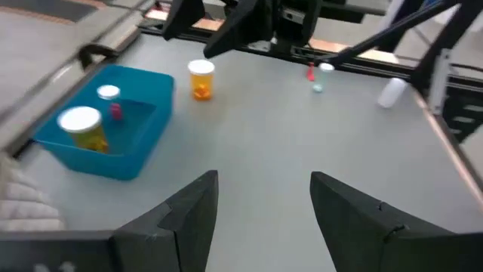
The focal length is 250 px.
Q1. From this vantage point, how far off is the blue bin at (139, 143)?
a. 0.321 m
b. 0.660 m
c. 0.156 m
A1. a.

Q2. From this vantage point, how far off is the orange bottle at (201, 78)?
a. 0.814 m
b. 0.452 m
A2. b.

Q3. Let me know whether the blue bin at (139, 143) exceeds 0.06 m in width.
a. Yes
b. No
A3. a.

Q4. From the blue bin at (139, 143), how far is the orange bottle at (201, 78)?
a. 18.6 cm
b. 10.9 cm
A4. a.

